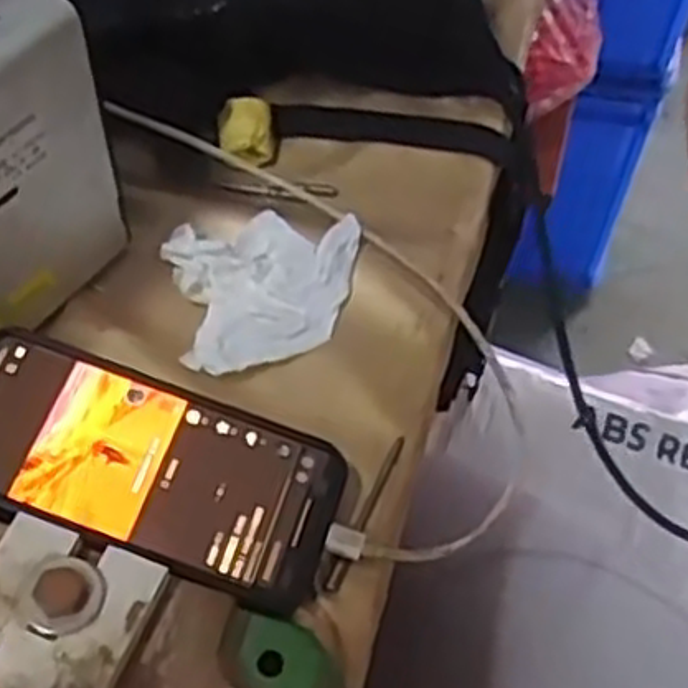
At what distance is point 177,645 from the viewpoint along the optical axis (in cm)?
36.5

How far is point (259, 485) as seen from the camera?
16.94 inches

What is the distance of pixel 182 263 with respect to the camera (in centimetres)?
50.4

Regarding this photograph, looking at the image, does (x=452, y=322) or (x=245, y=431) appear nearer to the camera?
(x=245, y=431)

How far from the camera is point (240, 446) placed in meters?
0.438

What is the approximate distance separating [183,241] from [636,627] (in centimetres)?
29.7

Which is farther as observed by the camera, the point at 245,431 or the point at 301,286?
the point at 301,286

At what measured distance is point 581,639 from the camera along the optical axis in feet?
1.761

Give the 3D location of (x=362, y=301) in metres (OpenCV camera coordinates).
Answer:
(0.008, -0.020, 0.509)

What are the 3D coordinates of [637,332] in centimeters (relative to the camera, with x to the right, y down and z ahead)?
(40.5, -1.4, 151.2)

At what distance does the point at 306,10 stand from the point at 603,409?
595 millimetres

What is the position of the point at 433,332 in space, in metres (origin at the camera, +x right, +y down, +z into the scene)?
(0.041, -0.005, 0.507)

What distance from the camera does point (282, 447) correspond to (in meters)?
0.441

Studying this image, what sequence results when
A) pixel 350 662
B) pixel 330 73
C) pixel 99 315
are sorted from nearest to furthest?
1. pixel 350 662
2. pixel 99 315
3. pixel 330 73

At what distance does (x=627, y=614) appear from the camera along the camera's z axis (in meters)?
0.545

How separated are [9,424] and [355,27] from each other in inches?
11.32

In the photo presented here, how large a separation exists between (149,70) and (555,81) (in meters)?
0.460

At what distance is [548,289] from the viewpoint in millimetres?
1460

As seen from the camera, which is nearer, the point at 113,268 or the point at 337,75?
the point at 113,268

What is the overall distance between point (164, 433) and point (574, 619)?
0.244m

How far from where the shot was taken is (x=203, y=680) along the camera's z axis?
1.174 feet

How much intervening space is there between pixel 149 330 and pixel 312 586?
0.503 feet

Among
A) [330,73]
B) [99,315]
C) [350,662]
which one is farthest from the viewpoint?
[330,73]
